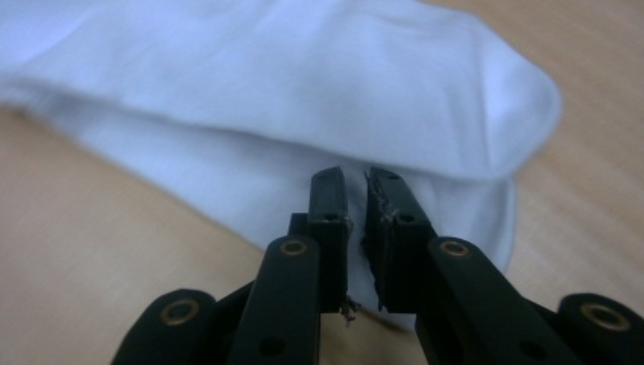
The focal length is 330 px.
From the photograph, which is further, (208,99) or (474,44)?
(474,44)

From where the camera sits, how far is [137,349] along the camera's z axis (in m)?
0.051

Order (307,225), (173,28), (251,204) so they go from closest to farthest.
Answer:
1. (307,225)
2. (251,204)
3. (173,28)

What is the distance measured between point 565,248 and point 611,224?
0.022 meters

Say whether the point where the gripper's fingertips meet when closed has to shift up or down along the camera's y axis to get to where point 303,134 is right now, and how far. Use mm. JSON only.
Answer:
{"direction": "up", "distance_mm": 22}

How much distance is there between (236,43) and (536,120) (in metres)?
0.123

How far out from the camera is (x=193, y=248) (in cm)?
11.3

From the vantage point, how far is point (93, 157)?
0.119 meters

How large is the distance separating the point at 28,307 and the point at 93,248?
0.025 m

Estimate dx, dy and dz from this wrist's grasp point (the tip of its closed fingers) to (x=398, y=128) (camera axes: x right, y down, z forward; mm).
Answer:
(18, -25, 1)

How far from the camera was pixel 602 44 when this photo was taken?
0.146 metres

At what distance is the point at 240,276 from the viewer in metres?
0.111

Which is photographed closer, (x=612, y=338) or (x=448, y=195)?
(x=612, y=338)

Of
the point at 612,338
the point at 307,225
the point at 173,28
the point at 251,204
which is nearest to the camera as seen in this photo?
the point at 612,338

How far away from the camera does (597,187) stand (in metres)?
0.128

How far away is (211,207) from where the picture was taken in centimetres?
10.3

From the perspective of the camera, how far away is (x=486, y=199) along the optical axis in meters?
0.108

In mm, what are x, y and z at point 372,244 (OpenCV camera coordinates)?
(14, 17, 88)

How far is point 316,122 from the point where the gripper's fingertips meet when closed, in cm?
2.9

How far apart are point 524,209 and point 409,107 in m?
0.059

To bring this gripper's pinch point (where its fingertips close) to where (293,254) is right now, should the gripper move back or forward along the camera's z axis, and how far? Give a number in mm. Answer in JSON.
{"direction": "back", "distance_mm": 44}

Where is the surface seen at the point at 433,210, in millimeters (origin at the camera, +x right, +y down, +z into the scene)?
(36, 9, 107)

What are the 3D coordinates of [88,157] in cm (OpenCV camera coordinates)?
(-8.4, -0.9, 11.9)

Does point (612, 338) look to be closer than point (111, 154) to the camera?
Yes

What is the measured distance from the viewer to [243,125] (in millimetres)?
109

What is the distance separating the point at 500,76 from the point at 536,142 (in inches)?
1.20
